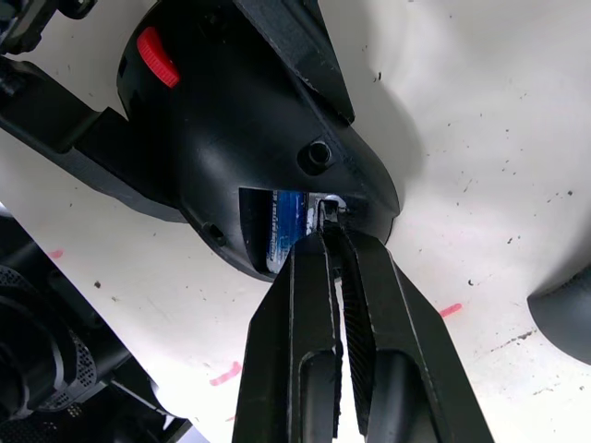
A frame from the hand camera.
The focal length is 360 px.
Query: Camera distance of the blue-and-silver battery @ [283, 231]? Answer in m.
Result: 0.112
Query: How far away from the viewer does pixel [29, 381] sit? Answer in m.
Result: 0.262
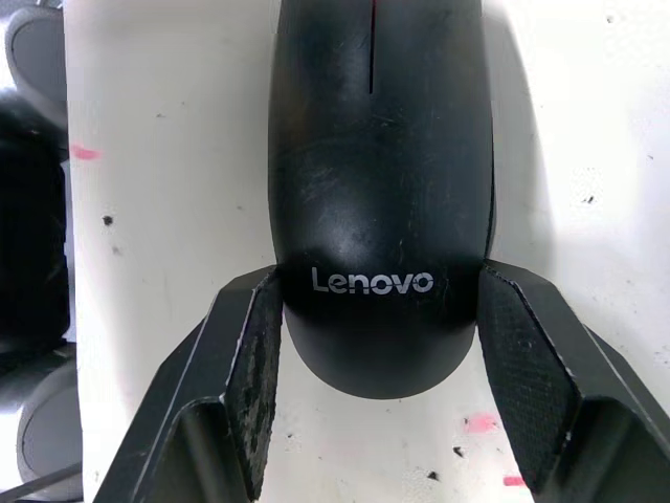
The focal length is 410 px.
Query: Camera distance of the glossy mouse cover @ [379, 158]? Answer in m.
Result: 0.085
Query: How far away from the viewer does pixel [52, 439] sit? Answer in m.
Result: 0.237
